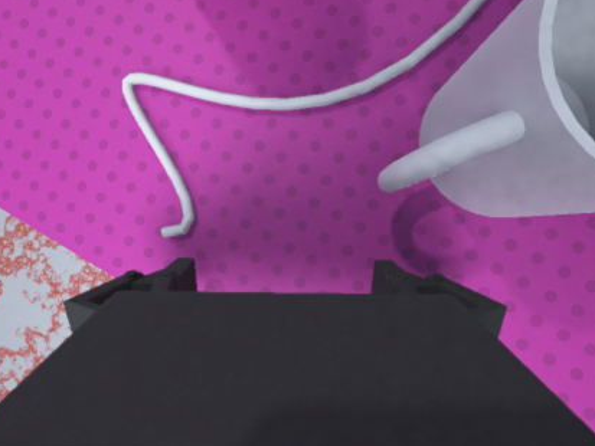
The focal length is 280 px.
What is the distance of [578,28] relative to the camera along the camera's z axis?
0.123m

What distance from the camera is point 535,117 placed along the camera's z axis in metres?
0.081

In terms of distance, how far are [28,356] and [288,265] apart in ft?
5.006

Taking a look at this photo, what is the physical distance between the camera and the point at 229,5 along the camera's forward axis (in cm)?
16.0

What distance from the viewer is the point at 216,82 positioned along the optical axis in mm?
159

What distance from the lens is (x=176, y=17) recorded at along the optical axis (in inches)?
6.34

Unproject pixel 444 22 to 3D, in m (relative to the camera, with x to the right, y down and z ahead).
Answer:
(0.078, -0.108, 0.155)

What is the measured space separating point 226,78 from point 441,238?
0.489 ft

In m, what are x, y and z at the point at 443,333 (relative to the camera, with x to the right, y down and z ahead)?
(0.034, 0.026, 0.068)

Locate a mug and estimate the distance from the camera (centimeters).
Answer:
(536,108), 8.0 centimeters

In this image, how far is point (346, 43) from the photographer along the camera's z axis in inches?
6.17

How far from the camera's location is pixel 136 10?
16.2 cm

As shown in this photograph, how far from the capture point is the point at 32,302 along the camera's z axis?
3.533 feet

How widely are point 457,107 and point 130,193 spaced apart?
17.2 centimetres
